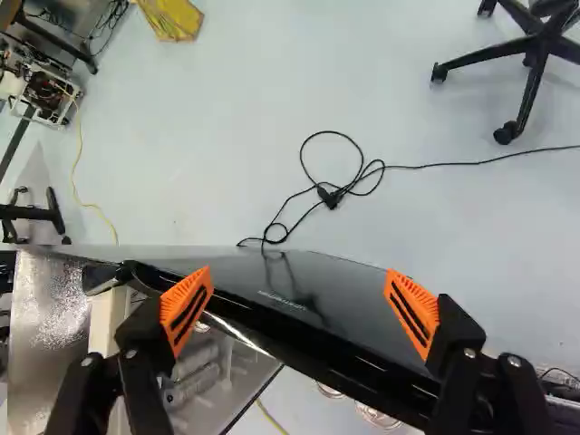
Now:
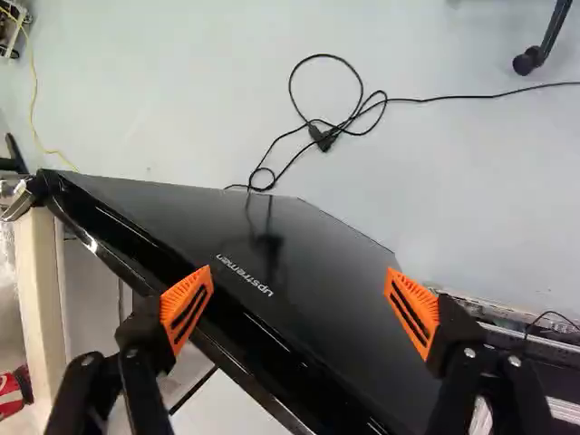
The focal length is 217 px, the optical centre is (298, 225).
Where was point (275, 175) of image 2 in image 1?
[288, 229]
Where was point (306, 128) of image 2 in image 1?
[315, 189]
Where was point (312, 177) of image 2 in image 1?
[321, 231]
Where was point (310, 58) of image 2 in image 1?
[317, 134]
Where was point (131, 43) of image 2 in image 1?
[169, 120]
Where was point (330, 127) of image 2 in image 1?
[336, 188]
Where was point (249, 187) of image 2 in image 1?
[264, 240]
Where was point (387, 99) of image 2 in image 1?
[384, 166]
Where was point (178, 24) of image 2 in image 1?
[209, 106]
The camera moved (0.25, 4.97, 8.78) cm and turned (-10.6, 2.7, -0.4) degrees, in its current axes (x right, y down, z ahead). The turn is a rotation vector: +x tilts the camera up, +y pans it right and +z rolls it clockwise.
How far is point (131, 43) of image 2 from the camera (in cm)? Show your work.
Same point in image 1: (169, 120)
Lens distortion: too large to triangulate
Depth ≈ 123.1 cm
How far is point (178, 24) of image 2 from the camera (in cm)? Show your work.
Same point in image 1: (209, 106)
Lens distortion: too large to triangulate
Depth ≈ 111.4 cm
